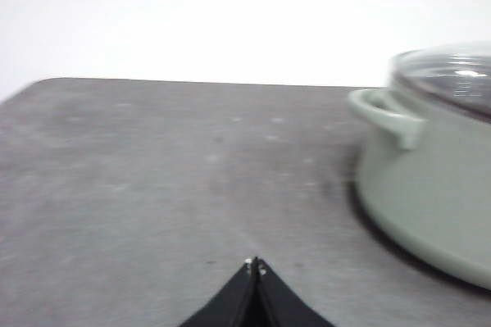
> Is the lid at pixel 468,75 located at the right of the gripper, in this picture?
Yes
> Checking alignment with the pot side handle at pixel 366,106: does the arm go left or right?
Right
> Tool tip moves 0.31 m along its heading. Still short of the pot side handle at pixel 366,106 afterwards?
No
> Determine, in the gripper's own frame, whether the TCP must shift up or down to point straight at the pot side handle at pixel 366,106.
Up
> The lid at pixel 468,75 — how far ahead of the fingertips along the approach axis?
27.6 cm
